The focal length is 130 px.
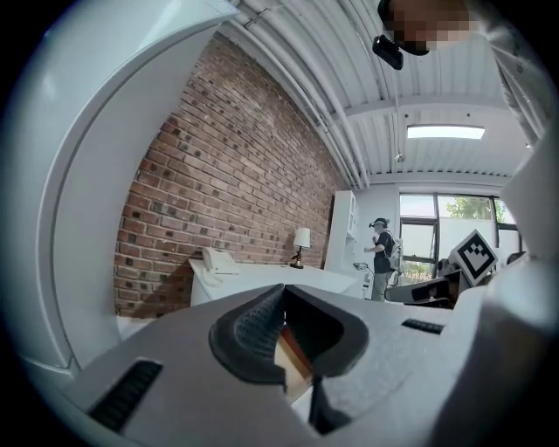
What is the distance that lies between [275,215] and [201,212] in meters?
0.593

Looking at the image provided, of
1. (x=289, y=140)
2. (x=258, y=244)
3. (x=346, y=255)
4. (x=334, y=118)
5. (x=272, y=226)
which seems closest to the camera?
(x=258, y=244)

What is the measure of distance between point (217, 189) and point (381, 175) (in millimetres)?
3417

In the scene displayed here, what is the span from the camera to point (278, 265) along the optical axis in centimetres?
111.3

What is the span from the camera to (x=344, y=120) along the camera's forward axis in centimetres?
127.5

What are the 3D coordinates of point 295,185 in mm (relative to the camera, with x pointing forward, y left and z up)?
(1300, -144, 374)

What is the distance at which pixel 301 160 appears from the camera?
4.439 ft

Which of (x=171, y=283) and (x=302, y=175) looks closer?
(x=171, y=283)

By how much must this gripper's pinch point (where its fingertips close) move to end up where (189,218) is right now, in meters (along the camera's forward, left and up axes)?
(0.513, 0.501, 0.074)

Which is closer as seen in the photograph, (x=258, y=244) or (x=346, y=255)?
(x=258, y=244)

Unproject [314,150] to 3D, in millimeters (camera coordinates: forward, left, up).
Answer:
(1568, -436, 938)

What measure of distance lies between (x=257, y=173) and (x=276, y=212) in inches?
14.25

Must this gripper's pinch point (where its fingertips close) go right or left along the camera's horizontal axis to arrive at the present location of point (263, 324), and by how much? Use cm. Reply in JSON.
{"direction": "left", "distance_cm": 2.0}

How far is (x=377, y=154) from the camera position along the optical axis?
207.7cm

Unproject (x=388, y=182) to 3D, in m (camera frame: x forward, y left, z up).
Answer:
(2.481, -2.453, 0.912)

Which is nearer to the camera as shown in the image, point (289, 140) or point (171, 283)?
point (171, 283)

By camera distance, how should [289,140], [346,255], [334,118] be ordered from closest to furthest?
1. [289,140]
2. [334,118]
3. [346,255]

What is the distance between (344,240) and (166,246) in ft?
6.195

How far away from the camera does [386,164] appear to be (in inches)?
89.46

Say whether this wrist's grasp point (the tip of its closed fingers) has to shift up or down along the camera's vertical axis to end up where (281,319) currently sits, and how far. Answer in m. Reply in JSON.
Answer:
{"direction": "down", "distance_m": 0.029}

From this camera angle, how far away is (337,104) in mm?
1082

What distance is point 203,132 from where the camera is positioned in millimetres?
619

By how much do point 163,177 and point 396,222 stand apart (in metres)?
3.539

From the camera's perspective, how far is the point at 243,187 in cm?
86.2

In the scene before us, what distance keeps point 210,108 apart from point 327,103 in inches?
63.24

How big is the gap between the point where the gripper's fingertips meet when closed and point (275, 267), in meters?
0.945

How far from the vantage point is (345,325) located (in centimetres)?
5.2
